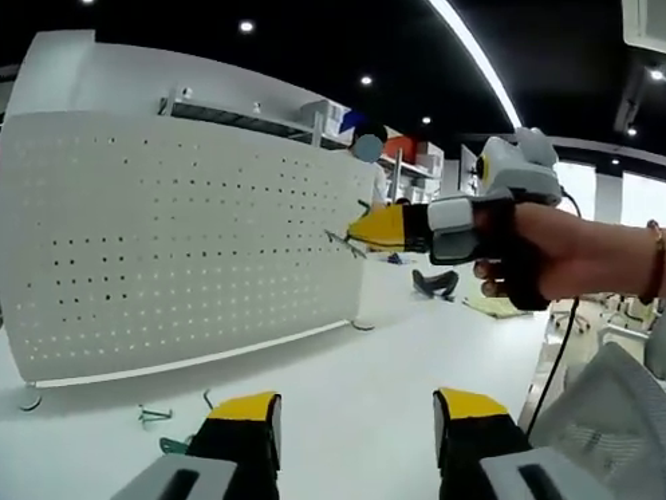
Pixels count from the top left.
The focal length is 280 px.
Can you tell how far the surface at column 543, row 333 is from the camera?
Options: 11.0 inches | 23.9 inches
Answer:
23.9 inches
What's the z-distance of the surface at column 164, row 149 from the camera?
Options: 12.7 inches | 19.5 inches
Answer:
12.7 inches
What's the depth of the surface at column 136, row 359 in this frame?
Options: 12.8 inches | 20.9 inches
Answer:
12.8 inches
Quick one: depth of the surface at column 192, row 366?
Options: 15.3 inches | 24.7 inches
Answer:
15.3 inches
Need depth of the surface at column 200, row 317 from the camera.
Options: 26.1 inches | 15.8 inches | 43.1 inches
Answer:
15.8 inches
